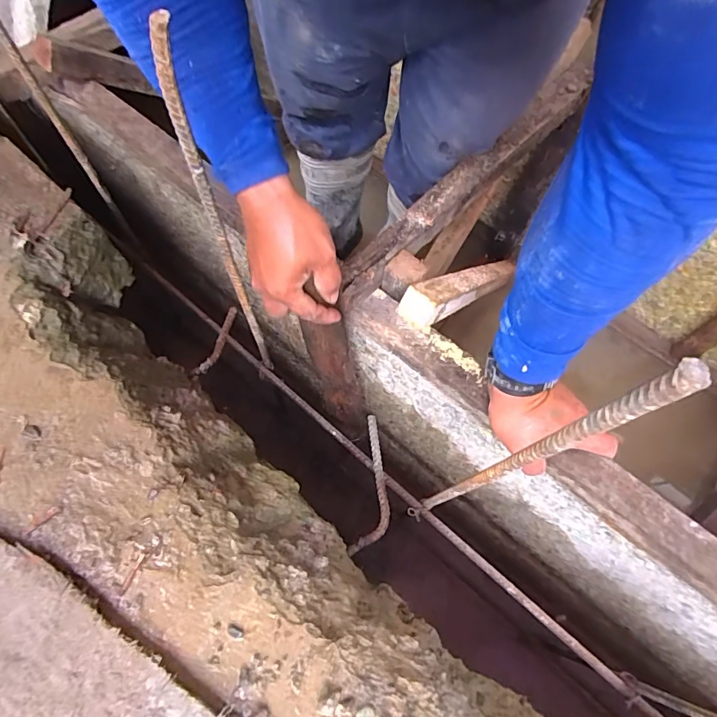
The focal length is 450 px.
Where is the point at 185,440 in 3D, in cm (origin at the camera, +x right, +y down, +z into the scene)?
(-17.1, 8.1, 44.8)

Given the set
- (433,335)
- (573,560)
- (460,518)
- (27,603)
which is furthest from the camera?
(460,518)

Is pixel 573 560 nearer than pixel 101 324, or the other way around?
pixel 101 324

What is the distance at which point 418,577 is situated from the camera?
860mm

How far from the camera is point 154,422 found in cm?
44.2

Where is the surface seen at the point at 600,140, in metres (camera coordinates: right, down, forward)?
(0.149, -0.134, 0.280)

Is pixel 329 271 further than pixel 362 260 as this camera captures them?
No

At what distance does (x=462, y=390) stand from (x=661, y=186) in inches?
11.48

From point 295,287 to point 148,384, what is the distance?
0.199 m

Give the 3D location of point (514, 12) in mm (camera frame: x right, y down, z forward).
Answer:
(161, -357, 468)

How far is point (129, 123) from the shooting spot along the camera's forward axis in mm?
697

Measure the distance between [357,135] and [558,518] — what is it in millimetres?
684

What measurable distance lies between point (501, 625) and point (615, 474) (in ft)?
1.612

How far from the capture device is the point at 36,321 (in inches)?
18.96

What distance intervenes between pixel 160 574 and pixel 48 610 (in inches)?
3.06

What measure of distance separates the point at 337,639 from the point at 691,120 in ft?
1.358

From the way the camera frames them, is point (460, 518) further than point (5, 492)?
Yes

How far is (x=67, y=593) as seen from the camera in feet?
1.134

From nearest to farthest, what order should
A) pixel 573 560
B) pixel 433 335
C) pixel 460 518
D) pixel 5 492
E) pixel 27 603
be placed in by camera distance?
pixel 27 603 → pixel 5 492 → pixel 433 335 → pixel 573 560 → pixel 460 518

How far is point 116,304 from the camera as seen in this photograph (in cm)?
60.8

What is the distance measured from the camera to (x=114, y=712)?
0.313 m

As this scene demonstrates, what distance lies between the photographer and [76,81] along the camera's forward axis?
29.56 inches

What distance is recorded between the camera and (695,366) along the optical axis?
0.517 ft
